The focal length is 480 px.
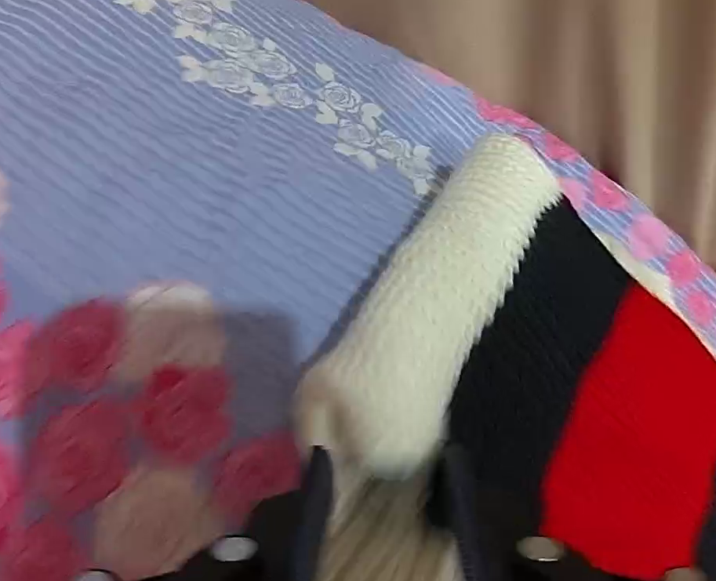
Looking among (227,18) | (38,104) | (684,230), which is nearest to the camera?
(38,104)

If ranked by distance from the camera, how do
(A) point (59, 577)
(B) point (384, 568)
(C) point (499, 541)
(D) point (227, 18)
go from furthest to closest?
(D) point (227, 18) → (B) point (384, 568) → (A) point (59, 577) → (C) point (499, 541)

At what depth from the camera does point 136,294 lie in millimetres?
158

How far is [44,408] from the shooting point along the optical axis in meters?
0.128

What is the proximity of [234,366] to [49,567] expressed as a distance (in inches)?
3.62

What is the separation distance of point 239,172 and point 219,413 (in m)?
0.101

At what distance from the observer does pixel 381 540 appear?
0.480 ft

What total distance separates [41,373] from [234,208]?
97 mm

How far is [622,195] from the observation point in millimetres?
337

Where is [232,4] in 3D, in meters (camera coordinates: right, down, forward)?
(-0.076, -0.171, 0.245)

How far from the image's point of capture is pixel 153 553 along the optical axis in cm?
11.9

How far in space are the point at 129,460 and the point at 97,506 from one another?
18mm

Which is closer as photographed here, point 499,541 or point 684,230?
point 499,541

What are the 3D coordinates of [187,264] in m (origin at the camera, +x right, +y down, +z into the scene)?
(-0.062, -0.010, 0.170)

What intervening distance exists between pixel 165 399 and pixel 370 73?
214mm

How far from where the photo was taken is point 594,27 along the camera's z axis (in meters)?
0.276

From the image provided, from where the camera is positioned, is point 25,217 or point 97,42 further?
point 97,42

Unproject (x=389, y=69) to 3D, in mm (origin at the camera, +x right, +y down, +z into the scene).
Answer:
(18, -138, 279)

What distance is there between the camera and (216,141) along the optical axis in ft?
0.654

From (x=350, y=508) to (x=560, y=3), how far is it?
335 millimetres

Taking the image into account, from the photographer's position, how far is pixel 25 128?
0.562 ft

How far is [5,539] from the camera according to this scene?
10.2cm

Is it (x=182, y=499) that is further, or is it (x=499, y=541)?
(x=182, y=499)
